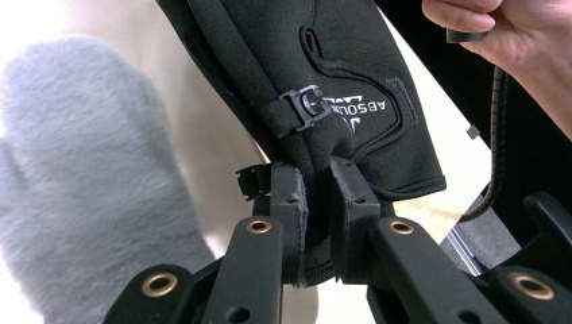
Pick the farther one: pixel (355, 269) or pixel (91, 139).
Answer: Pixel (91, 139)
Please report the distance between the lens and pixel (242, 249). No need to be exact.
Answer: ~0.06 m
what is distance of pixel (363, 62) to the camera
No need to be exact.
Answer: ~0.13 m
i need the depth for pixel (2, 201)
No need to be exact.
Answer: ~0.15 m
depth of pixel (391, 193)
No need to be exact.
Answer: ~0.13 m
